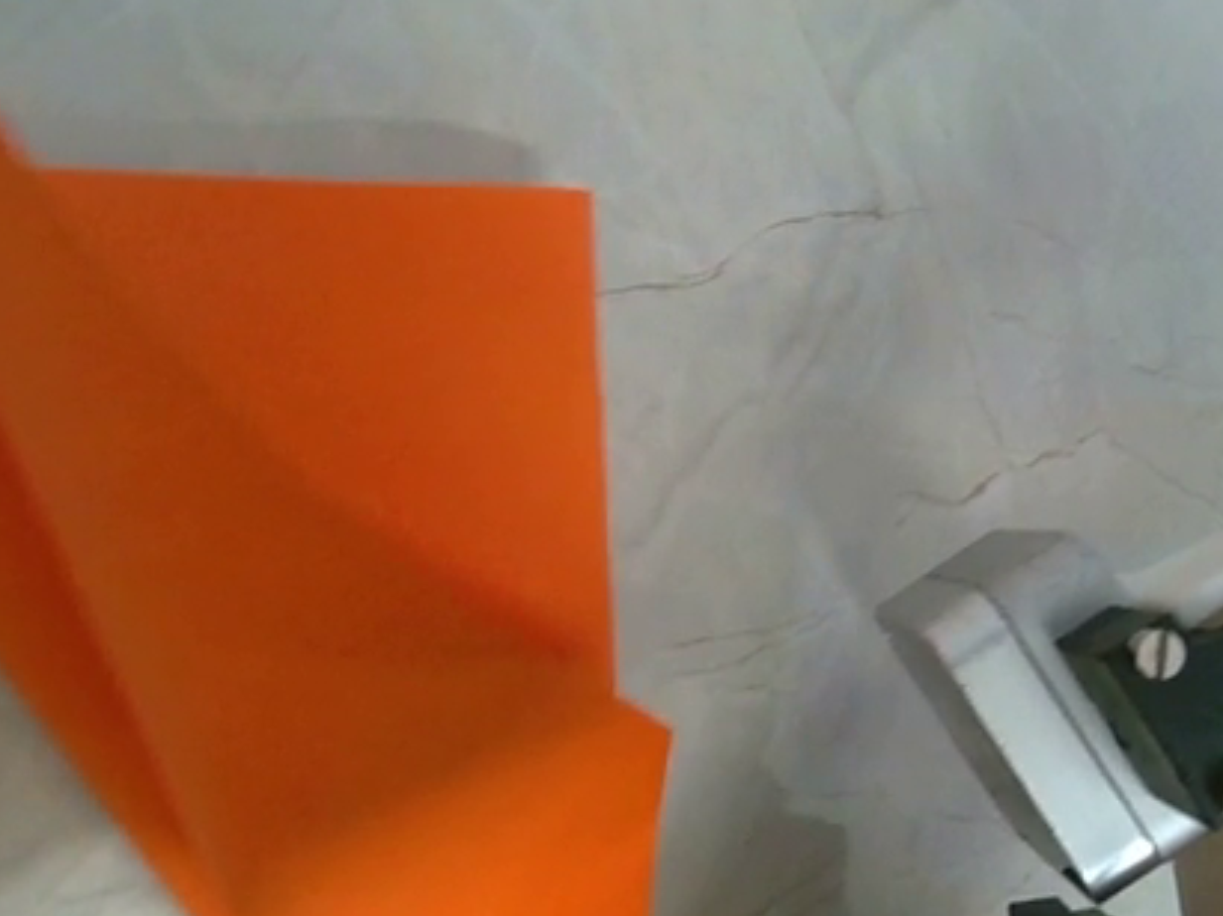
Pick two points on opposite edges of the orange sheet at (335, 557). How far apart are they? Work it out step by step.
Actual size ≈ 7.3 cm
Edge pixels: (75, 759), (592, 359)
Apparent size = sqrt((592 - 75)^2 + (759 - 359)^2) = 654 px
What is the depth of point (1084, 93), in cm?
22.0
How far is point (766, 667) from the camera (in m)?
0.175
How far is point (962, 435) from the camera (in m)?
0.204
